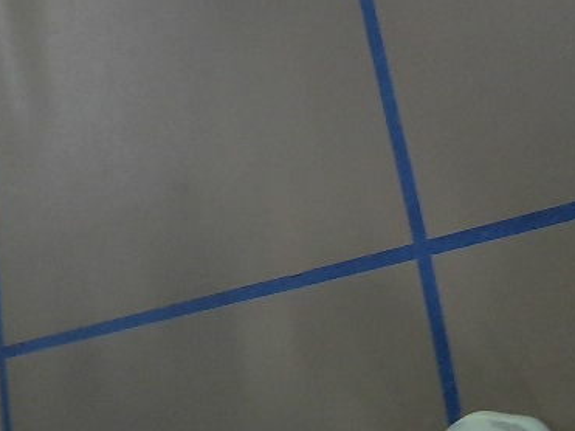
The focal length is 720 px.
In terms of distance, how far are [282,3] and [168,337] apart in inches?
10.25

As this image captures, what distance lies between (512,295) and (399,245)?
78 mm

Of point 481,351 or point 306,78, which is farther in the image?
point 306,78

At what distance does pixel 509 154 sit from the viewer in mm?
416

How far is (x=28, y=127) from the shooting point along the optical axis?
64.6 centimetres

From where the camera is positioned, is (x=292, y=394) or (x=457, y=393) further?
(x=292, y=394)

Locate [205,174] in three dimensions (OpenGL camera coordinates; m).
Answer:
(-0.060, 0.031, -0.540)

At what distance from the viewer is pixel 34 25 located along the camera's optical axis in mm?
650

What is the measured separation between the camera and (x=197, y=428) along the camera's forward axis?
1.749 ft

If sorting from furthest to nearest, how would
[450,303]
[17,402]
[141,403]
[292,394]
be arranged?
[17,402] > [141,403] > [292,394] > [450,303]

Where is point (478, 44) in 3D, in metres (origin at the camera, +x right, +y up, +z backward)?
(0.118, 0.106, -0.430)

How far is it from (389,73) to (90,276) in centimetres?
29.9

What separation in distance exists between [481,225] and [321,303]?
12.2 centimetres

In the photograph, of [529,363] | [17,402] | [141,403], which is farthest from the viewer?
[17,402]

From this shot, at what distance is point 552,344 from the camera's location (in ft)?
1.308

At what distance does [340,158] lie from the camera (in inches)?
18.85

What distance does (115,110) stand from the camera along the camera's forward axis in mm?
592

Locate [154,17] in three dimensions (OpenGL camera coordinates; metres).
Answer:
(-0.105, 0.157, -0.575)

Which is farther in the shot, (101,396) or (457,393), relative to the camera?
(101,396)

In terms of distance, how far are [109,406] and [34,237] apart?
0.526 ft

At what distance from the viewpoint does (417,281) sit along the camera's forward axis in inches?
17.54

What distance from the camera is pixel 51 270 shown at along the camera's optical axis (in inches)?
24.53

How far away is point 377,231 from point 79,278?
27.1cm
